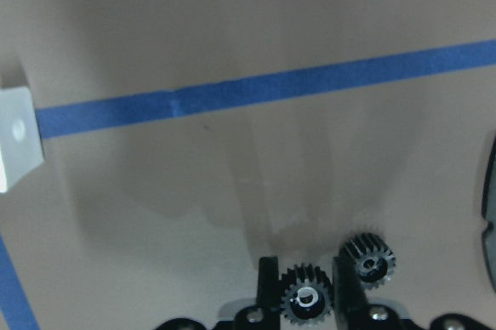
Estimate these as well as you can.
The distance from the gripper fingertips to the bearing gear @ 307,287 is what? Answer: 1.3 cm
